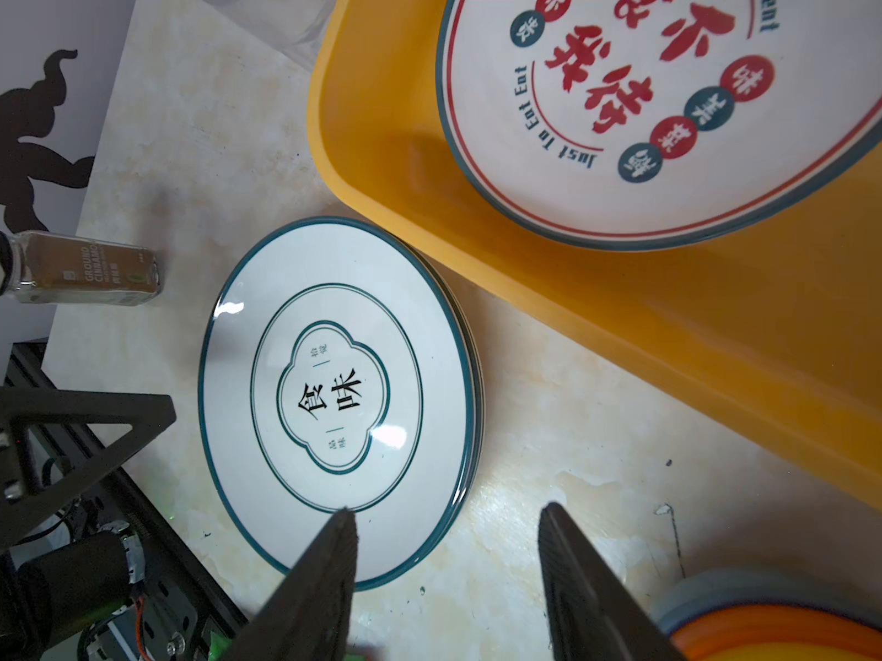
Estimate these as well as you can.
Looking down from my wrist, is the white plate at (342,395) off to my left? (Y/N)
Y

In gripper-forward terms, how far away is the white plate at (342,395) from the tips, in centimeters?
12.4

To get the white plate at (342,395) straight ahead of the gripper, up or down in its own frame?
down

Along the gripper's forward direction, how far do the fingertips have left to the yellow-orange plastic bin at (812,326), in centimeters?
7.1

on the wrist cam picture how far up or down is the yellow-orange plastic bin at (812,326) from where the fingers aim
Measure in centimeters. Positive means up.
1.5

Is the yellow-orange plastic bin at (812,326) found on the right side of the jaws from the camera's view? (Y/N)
Y

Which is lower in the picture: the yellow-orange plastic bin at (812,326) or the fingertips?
the fingertips

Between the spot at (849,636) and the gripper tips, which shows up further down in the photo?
the spot at (849,636)

